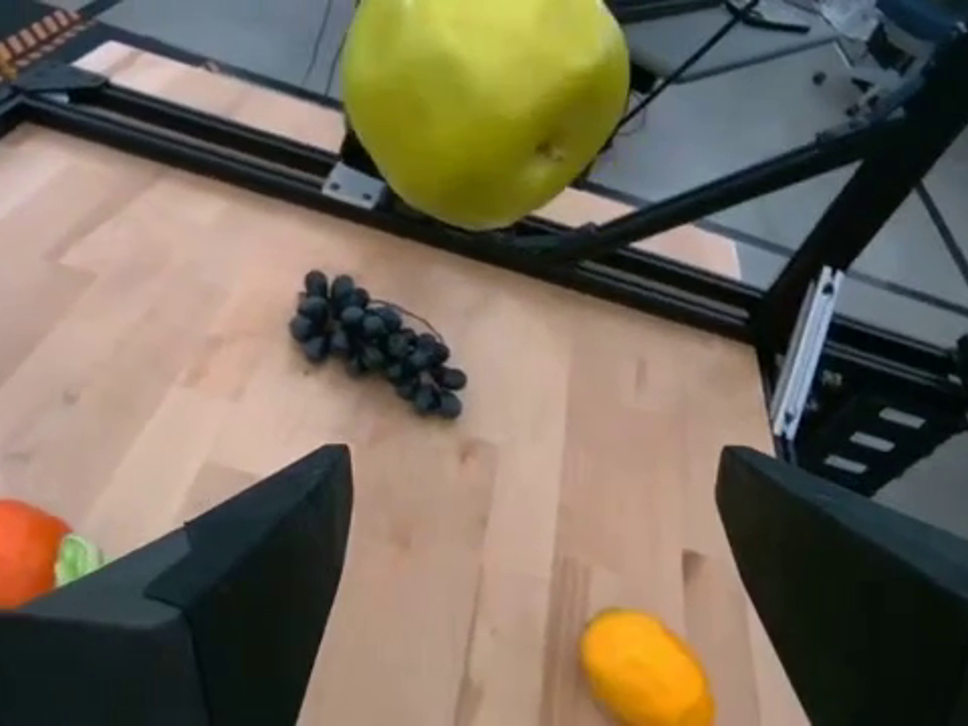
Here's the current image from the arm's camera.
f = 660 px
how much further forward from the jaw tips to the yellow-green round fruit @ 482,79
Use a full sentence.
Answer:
Looking down the gripper's axis, the fingertips are behind the yellow-green round fruit @ 482,79 by 67 millimetres.
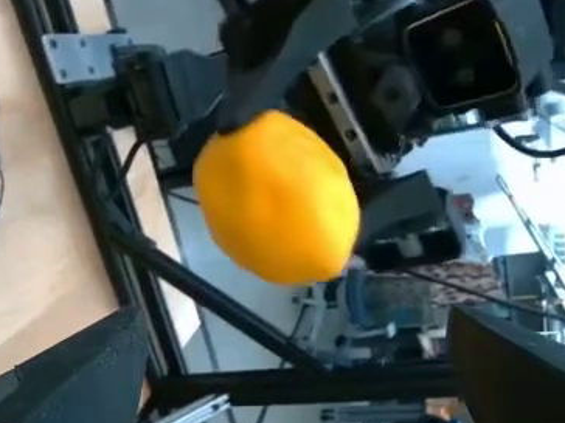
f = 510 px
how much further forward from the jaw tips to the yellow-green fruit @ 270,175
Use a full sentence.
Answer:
Looking down the gripper's axis, the fingertips are behind the yellow-green fruit @ 270,175 by 65 millimetres.
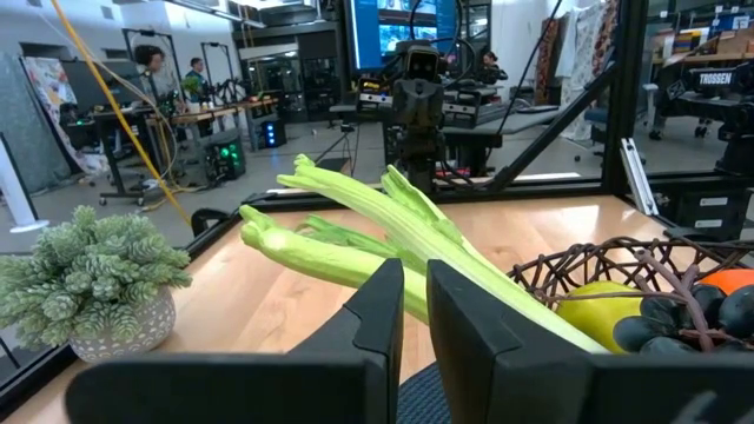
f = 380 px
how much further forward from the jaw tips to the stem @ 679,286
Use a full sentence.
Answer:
Looking down the gripper's axis, the fingertips are behind the stem @ 679,286 by 50 millimetres.
